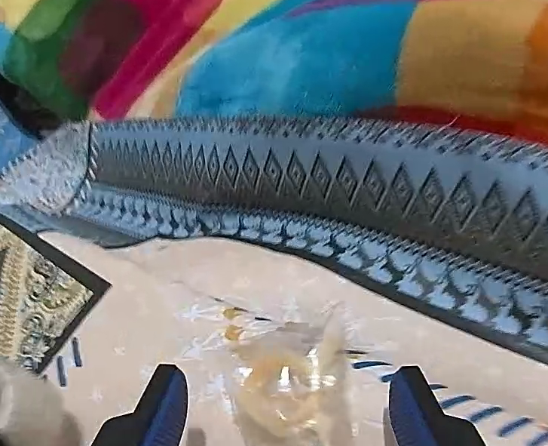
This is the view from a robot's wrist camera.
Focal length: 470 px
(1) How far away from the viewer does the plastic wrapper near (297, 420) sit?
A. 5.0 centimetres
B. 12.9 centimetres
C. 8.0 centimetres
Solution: B. 12.9 centimetres
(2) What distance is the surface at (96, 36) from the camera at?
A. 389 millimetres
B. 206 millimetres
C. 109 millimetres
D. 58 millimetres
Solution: A. 389 millimetres
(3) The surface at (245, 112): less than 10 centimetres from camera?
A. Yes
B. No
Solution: B. No
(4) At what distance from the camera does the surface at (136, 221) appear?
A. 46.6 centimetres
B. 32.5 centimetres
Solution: B. 32.5 centimetres
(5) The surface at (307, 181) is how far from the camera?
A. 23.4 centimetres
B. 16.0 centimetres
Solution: A. 23.4 centimetres
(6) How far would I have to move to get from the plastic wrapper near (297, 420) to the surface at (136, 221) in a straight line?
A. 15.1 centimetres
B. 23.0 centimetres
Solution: B. 23.0 centimetres
